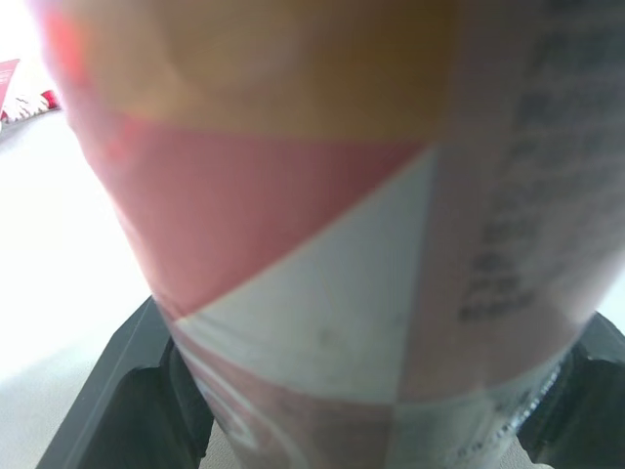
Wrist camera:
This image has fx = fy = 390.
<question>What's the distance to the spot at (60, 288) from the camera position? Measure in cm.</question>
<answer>about 13.7 cm</answer>
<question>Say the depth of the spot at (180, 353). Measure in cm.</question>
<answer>about 6.5 cm</answer>
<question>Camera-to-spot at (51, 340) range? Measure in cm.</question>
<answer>about 11.7 cm</answer>
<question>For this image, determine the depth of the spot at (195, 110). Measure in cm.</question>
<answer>about 4.4 cm</answer>
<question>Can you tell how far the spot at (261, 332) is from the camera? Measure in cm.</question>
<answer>about 5.5 cm</answer>
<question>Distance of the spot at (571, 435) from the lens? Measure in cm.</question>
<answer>about 6.1 cm</answer>
